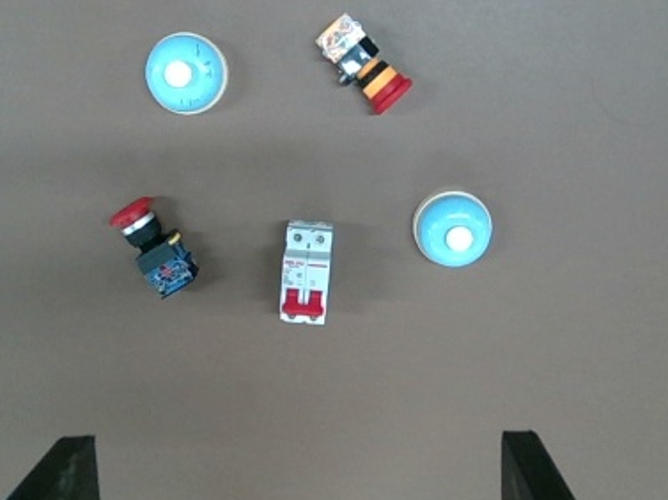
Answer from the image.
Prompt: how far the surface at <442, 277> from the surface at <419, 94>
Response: 15.5 cm

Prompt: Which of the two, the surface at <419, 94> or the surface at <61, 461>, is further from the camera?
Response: the surface at <419, 94>

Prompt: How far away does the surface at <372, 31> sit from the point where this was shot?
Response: 53.4 cm

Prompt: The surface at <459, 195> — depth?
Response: 55.2 cm

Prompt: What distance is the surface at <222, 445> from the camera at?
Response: 63.0 cm

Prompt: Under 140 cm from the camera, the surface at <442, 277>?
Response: yep

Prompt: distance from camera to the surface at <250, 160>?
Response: 56.2 cm

